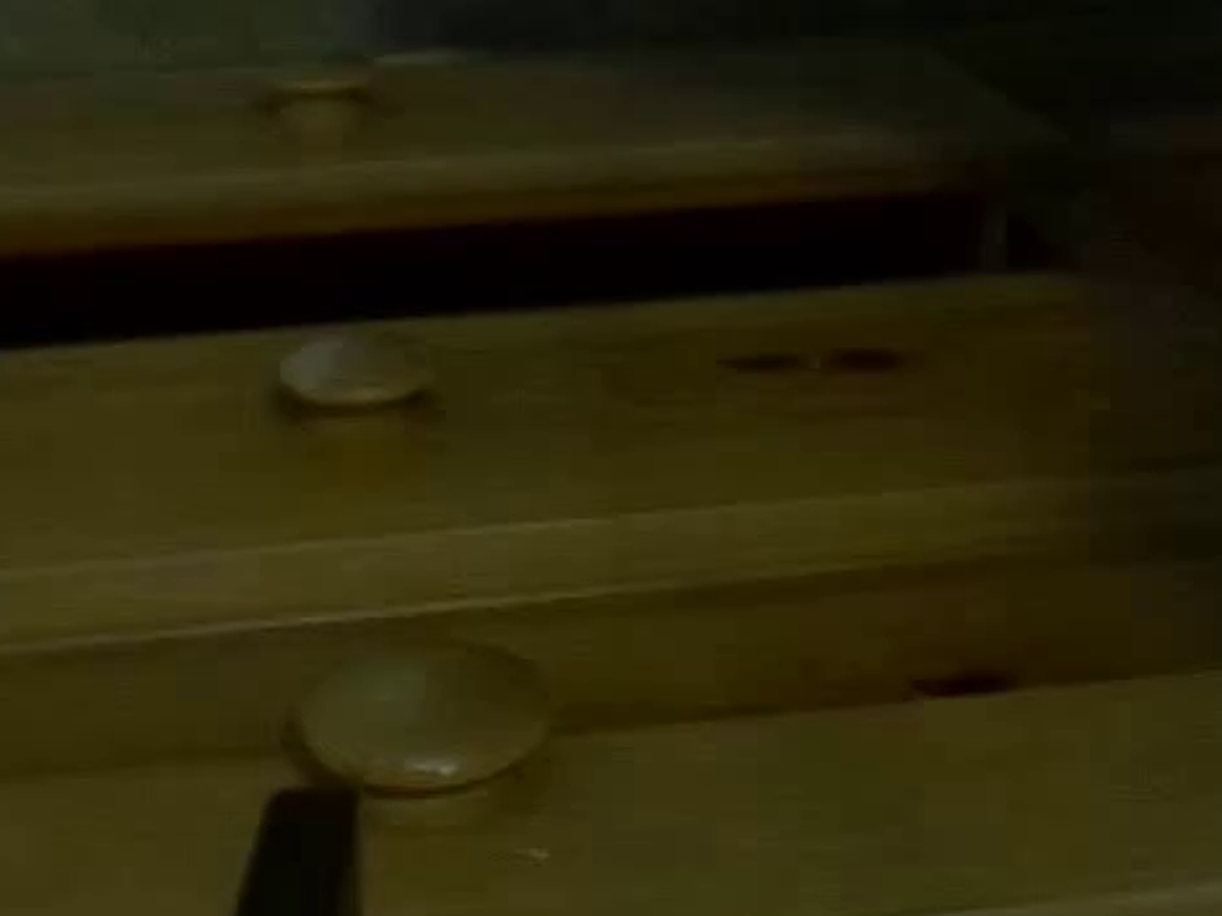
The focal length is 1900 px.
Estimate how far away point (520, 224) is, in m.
0.662
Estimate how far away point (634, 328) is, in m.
0.584
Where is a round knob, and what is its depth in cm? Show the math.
Location: (421, 722)
Endpoints: (300, 738), (552, 703)
Size in the image = √((552 − 300)² + (738 − 703)²) = 254 px
Physical size ≈ 4.5 cm
Depth = focal length × physical size ÷ size in the image = 1900 × 4.5 ÷ 254 = 33.7 cm
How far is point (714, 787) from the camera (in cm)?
33.4
